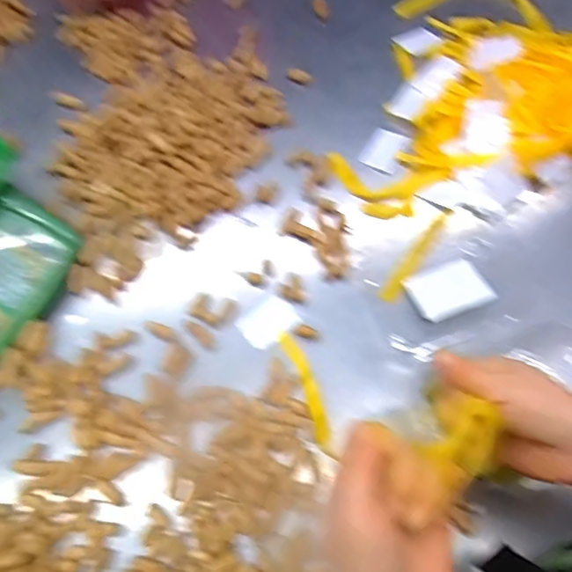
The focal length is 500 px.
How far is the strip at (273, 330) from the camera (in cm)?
56.5
